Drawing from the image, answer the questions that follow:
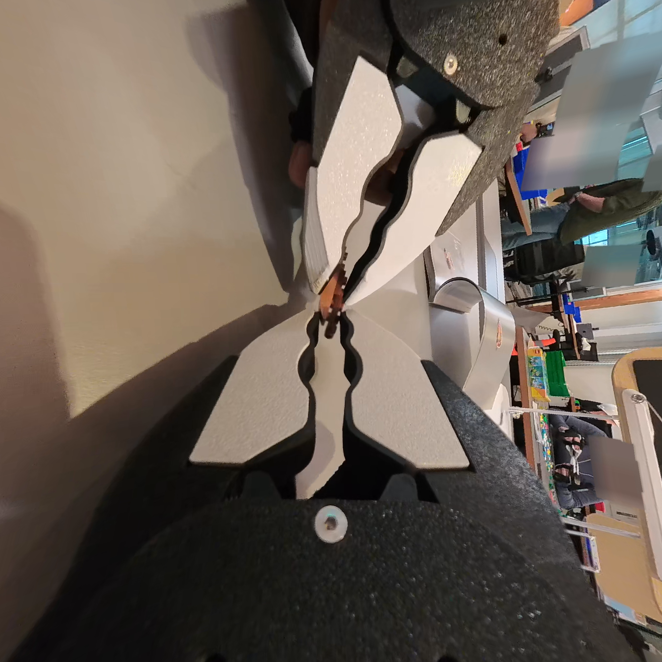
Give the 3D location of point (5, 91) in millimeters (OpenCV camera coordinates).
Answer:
(-100, -73, 85)

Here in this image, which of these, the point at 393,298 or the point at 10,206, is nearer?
the point at 10,206

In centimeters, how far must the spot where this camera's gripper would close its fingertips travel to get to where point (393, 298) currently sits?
11.8

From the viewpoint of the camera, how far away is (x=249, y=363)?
9.2 cm

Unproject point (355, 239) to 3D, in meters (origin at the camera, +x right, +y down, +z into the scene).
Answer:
(0.019, -0.071, 0.215)

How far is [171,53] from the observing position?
12.4 cm

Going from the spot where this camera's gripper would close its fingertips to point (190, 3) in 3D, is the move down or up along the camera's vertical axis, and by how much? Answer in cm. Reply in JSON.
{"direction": "up", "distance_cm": 15.0}

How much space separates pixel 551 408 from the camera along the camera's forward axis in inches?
107.82

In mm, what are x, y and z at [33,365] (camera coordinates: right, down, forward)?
(-88, 10, 82)

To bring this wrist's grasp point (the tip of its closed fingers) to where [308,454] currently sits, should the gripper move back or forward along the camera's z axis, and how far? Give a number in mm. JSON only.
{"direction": "back", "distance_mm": 68}

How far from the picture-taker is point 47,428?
0.272ft

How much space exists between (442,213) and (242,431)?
126 millimetres

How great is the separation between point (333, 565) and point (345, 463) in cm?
13.7

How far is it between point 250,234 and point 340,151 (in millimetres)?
60

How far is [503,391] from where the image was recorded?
1.569 ft

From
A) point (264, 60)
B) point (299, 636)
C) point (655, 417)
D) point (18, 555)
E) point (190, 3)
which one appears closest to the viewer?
point (299, 636)

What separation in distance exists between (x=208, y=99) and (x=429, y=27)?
0.102m

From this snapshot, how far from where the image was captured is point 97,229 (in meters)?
0.098

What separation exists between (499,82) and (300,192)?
0.109 meters

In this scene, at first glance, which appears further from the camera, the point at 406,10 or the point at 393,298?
the point at 393,298

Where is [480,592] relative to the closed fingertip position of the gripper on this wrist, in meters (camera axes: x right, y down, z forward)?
(0.024, 0.049, -0.102)

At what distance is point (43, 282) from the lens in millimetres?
86

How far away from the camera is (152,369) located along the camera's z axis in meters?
0.105

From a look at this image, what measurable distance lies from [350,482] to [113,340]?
0.149m

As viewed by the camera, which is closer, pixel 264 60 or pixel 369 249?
pixel 369 249

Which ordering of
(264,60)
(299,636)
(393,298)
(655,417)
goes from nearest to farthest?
1. (299,636)
2. (264,60)
3. (393,298)
4. (655,417)

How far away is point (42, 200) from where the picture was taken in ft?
0.290
